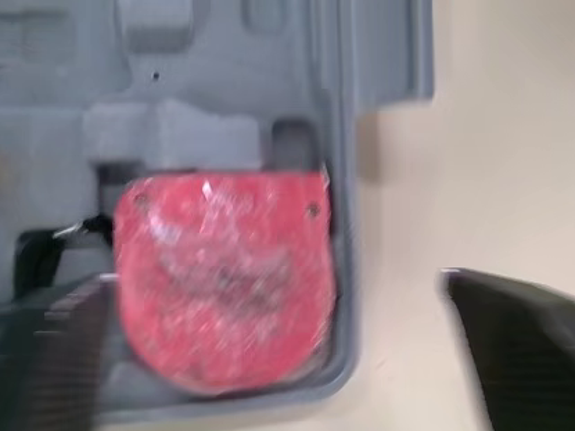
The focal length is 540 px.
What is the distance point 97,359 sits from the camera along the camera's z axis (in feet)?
0.284

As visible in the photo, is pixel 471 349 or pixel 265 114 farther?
pixel 265 114

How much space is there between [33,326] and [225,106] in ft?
0.319

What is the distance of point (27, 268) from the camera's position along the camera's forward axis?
140 millimetres

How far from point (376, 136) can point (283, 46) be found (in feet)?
0.131

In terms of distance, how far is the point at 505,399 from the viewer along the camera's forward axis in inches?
3.24

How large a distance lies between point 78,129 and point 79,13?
32 mm

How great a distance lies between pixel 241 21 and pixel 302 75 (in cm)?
2.3

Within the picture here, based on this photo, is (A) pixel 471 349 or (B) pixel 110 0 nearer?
(A) pixel 471 349

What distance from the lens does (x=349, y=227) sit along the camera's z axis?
0.157 m

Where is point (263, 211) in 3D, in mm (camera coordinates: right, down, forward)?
(-7, -1, 145)

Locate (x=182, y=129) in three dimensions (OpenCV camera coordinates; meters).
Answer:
(-0.029, -0.023, 0.145)

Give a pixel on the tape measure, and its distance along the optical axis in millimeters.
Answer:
(222, 277), 139 millimeters

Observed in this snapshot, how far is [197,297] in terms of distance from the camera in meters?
0.137

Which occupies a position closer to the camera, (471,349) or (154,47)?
(471,349)

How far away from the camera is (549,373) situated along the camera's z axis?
0.238 feet

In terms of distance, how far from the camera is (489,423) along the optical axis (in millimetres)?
87

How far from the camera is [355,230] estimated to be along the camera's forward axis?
159mm
